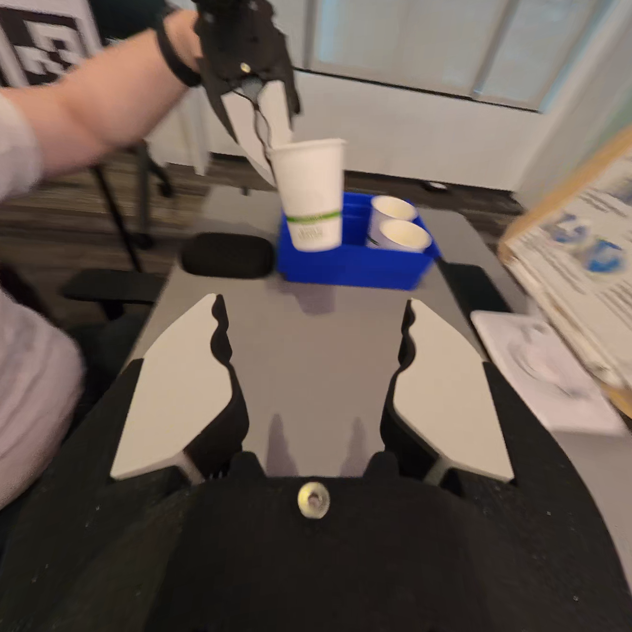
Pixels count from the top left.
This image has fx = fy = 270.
What is the depth value of point (420, 293)?
[1] 25.6 cm
[2] 56.2 cm
[2]
From this vantage point, how far off is point (201, 304)?
[1] 11.2 cm
[2] 5.8 cm
[1]
What's farther from the viewpoint: point (144, 362) or point (454, 169)?
[1] point (144, 362)
[2] point (454, 169)
[2]
Point (543, 340) is how far from the camera?
[1] 49.9 cm
[2] 29.0 cm
[1]
Depth check: is point (553, 451) in front of point (42, 6) from the camera's point of view?
[1] Yes
[2] No
[1]
What is the Euclidean distance between point (420, 293) and point (144, 362)?
[1] 102.5 cm
[2] 55.6 cm
[2]
Measure the straight-line distance from point (454, 169) to point (543, 340).
[1] 787.3 cm
[2] 304.7 cm
[3] 489.8 cm
[2]
